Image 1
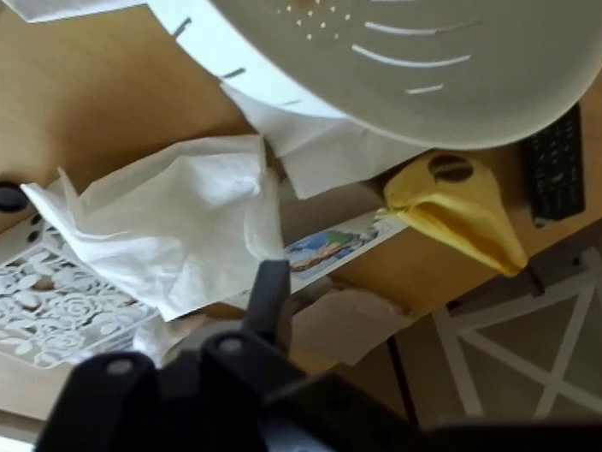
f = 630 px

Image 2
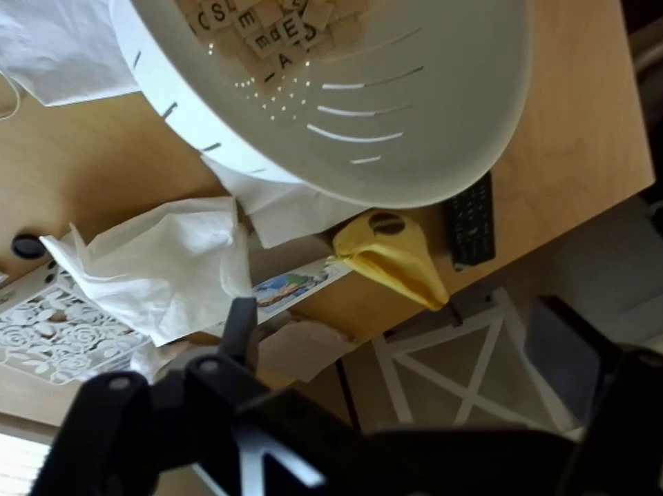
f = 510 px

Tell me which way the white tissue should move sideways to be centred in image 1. right
